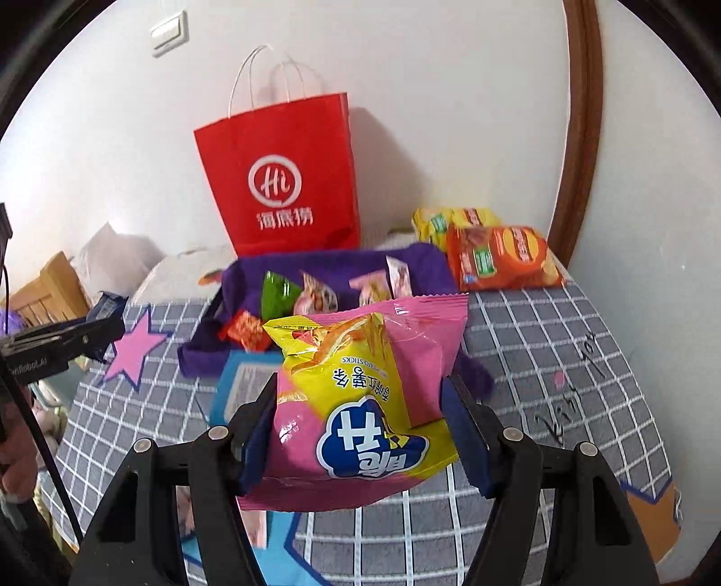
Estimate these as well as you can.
What depth does the camera see the surface at (368, 259) at? Use a full sentence. -> Measured from the camera, the surface at (368, 259) is 16.4 in away.
The surface at (303, 367) or the surface at (460, 150), which one's closer? Use a full sentence. -> Between the surface at (460, 150) and the surface at (303, 367), the one that comes first in depth is the surface at (303, 367).
Under 1.5 in from the camera, the surface at (245, 443)? (Y/N) -> N
Could you figure out which of the surface at (582, 356) and the surface at (549, 410) is farther away? Use a full sentence. -> Of the surface at (582, 356) and the surface at (549, 410), the one with the larger depth is the surface at (582, 356).
Say the depth of the surface at (349, 153). Use a full sentence. -> The surface at (349, 153) is at a depth of 13.8 in.
Estimate, in the real 3D scene, the distance from the surface at (582, 356) to the surface at (245, 443). Use a full sentence. -> Between the surface at (582, 356) and the surface at (245, 443), the distance is 15.2 in.
